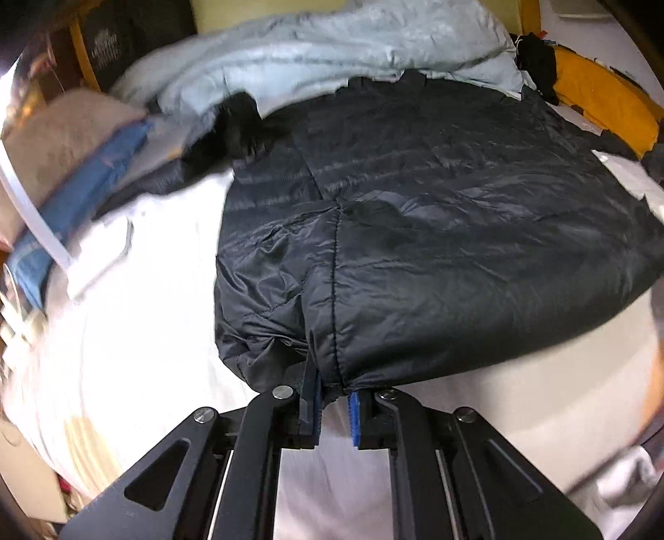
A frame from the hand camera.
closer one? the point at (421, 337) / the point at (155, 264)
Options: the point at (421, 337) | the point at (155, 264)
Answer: the point at (421, 337)
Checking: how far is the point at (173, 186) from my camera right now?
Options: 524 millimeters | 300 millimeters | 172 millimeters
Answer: 300 millimeters
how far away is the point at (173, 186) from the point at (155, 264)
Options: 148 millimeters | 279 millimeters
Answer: 148 millimeters
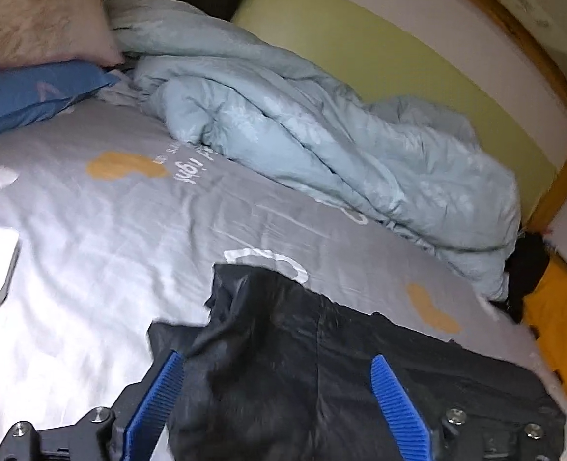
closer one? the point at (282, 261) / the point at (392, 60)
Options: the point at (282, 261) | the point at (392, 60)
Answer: the point at (282, 261)
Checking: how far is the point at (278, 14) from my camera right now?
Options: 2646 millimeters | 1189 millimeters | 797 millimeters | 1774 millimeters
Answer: 797 millimeters
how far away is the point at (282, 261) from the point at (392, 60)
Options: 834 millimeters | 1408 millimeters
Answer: 834 millimeters
